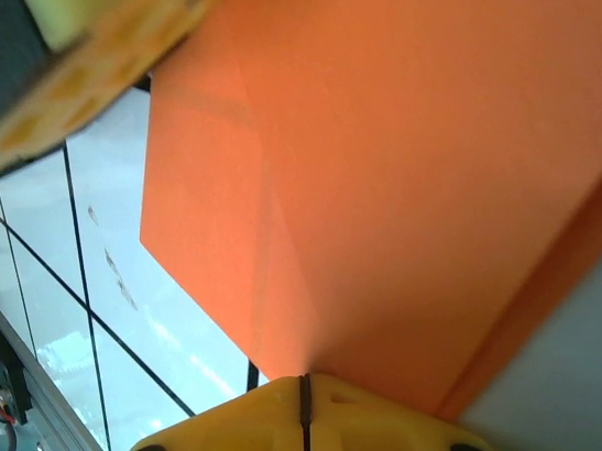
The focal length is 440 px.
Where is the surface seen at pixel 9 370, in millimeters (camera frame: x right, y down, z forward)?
(-219, 109, 318)

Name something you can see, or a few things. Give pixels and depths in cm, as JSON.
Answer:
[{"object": "paper", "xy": [408, 169], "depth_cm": 6.4}]

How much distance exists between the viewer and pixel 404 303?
7.1 centimetres

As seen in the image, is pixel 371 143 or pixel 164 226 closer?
pixel 371 143

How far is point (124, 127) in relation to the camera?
118mm

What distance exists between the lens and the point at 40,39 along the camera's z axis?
43mm

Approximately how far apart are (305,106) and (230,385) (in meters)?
0.079

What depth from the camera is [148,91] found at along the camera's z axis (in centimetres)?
10.5

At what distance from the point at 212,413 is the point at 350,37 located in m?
0.064

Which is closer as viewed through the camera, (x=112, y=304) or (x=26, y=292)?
(x=112, y=304)

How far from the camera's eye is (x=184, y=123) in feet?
0.324

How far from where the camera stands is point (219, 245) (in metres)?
0.102

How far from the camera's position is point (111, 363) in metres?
0.178

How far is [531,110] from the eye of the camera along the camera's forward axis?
5.2 cm

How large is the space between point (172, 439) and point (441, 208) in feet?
0.173

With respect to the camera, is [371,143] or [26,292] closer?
[371,143]

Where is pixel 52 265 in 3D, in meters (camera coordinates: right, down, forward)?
(-0.115, 0.019, 0.198)
